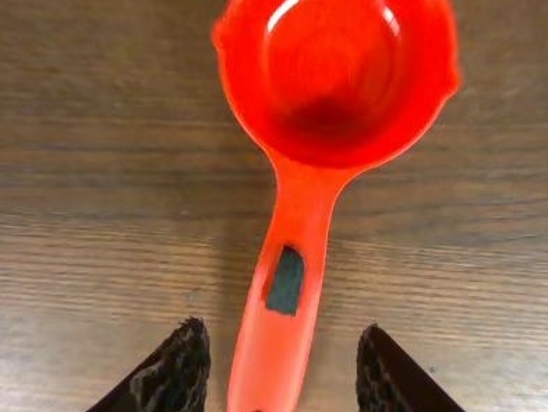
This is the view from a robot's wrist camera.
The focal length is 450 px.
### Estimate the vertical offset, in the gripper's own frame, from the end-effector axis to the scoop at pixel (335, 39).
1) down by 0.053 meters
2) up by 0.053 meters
2) up by 0.053 meters

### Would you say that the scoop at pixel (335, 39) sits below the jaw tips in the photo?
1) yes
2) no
2) no

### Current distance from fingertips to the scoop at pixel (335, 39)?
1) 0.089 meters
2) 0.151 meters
1) 0.089 meters

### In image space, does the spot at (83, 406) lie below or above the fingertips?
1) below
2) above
1) below

